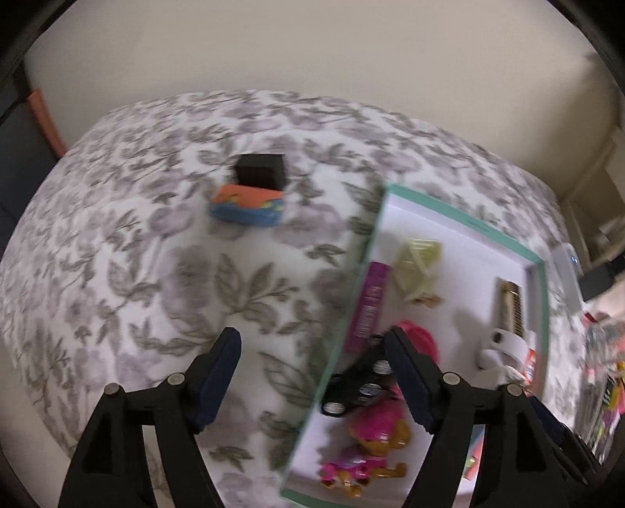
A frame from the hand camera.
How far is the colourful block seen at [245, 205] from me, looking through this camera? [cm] 22.2 cm.
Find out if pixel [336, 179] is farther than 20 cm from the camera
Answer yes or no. Yes.
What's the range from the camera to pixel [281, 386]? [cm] 17.1 cm.
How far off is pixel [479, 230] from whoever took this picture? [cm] 22.1 cm.
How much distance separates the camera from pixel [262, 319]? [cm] 19.5 cm.
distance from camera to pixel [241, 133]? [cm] 30.7 cm.
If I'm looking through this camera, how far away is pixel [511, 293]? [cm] 18.7 cm.
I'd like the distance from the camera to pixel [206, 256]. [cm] 21.8 cm.
